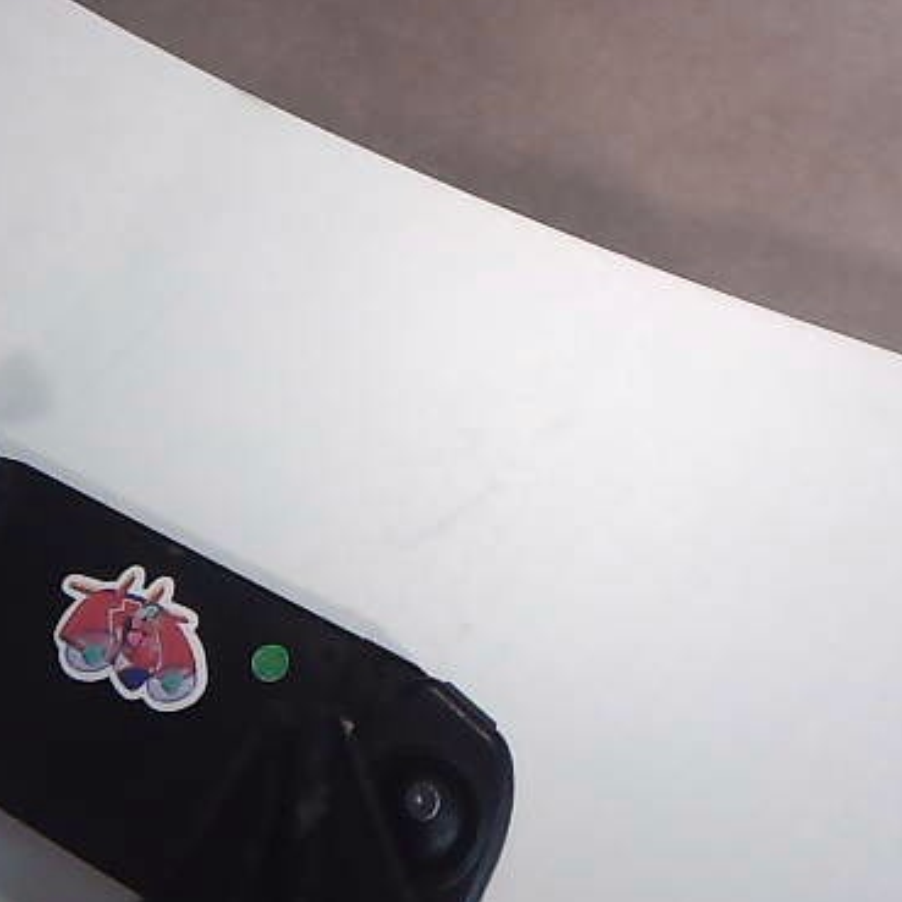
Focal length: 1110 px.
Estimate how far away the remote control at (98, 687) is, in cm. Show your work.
Physical span ≈ 8.3 cm
Edge pixels: (53, 841), (145, 529)
Span in the image = √((145 − 53)² + (841 − 529)²) = 325 px
Depth = focal length × physical span ÷ span in the image = 1110 × 8.3 ÷ 325 = 28.3 cm
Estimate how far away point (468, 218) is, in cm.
41.6
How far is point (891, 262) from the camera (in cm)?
131.3
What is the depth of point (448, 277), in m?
0.402
